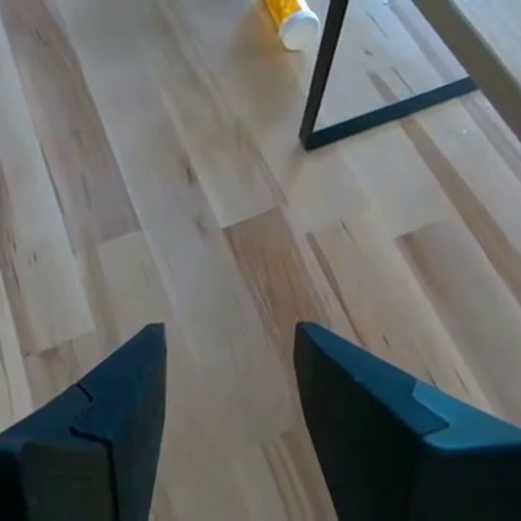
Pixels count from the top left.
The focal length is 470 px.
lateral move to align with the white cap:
Right: 63 millimeters.
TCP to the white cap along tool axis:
261 millimeters.
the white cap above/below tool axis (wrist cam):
Up: 95 millimeters.
